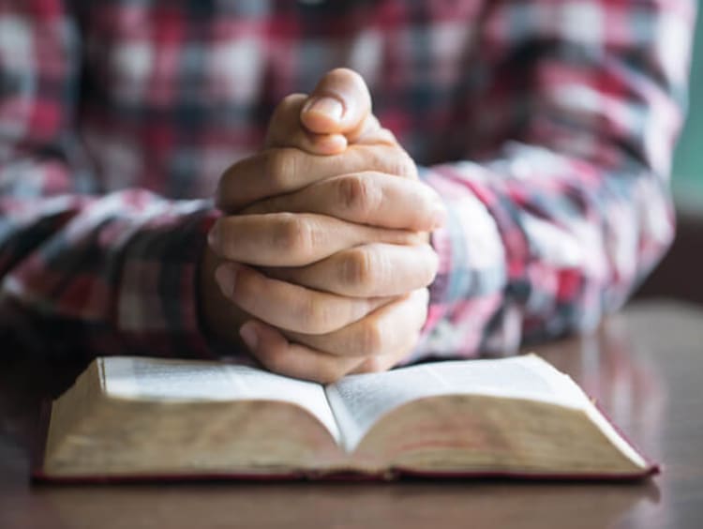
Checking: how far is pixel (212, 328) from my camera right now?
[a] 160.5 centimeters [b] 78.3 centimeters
b
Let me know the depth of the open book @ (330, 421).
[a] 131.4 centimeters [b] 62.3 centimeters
b
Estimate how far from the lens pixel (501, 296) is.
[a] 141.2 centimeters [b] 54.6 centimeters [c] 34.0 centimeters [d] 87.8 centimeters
d
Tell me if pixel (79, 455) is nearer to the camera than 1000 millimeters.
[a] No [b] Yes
b
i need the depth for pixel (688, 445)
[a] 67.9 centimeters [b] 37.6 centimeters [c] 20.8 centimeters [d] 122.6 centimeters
a
